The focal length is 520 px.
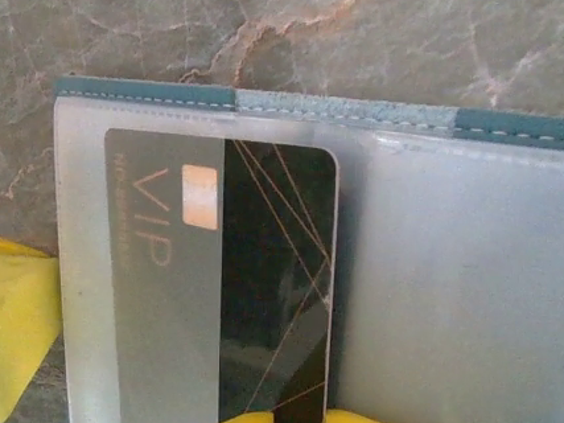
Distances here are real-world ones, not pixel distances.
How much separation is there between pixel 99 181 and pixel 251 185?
39 millimetres

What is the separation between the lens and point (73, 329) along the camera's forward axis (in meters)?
0.125

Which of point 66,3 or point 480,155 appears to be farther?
point 66,3

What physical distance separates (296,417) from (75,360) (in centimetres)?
6.5

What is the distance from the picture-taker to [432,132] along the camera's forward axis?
0.246 feet

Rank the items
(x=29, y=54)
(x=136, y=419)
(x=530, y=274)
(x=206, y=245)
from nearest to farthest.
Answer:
1. (x=530, y=274)
2. (x=206, y=245)
3. (x=136, y=419)
4. (x=29, y=54)

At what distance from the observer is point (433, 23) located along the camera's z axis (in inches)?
3.11

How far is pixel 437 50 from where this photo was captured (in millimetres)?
79

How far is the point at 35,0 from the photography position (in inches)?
5.47

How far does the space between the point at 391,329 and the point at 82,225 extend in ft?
0.232

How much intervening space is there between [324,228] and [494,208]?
2.5 centimetres

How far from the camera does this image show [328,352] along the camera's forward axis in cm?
8.4

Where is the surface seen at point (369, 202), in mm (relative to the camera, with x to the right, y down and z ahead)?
(13, -1, 80)

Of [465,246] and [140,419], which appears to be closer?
[465,246]

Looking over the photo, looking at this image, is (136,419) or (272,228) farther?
(136,419)

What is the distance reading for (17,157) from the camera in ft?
0.509

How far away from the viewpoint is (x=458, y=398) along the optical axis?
75mm

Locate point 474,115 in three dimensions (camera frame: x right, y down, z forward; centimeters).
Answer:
(2.8, -1.4, 7.6)

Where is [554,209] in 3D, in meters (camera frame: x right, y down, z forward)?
(0.035, 0.000, 0.065)

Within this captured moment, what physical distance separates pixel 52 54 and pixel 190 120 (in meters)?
0.068

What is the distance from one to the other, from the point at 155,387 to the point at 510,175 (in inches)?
3.23

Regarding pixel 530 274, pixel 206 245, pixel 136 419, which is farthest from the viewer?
pixel 136 419

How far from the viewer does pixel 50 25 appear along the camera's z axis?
137 millimetres
